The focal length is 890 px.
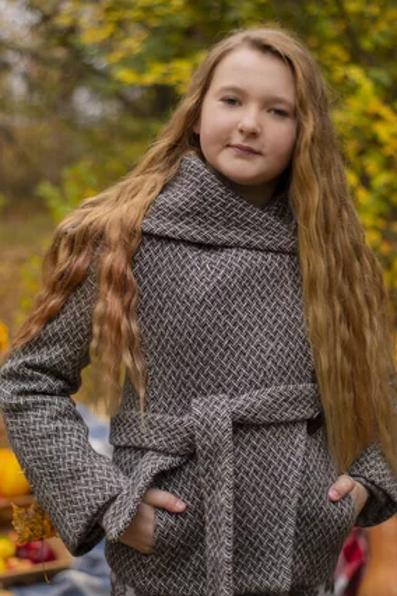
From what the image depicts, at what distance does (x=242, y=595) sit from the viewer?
1888mm

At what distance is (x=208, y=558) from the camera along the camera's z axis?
69.2 inches

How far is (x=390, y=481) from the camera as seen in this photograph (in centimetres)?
206

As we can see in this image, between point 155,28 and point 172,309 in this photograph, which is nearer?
point 172,309

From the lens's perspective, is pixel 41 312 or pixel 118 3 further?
pixel 118 3

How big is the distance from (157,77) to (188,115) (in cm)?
189

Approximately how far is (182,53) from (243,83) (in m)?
3.43

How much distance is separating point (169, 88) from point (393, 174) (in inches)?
143

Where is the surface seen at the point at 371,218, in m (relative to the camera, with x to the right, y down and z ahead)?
(0.74, -0.34, 3.78)

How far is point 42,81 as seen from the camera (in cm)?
872

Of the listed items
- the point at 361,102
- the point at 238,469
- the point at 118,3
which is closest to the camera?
the point at 238,469

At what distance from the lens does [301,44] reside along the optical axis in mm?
2061

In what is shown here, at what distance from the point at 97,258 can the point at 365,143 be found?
2.43 metres

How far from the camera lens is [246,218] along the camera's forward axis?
1.92 m

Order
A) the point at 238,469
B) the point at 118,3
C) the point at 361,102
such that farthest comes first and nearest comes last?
the point at 118,3, the point at 361,102, the point at 238,469

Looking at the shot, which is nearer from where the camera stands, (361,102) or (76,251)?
(76,251)

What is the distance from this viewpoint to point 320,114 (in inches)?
79.4

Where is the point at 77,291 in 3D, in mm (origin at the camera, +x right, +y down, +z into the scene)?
(-256, -14, 1881)

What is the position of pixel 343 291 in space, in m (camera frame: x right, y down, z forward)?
(0.33, -0.01, 2.03)

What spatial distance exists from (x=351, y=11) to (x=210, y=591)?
112 inches

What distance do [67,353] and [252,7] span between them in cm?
246

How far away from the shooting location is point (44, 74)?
8.06 metres

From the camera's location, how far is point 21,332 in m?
1.88
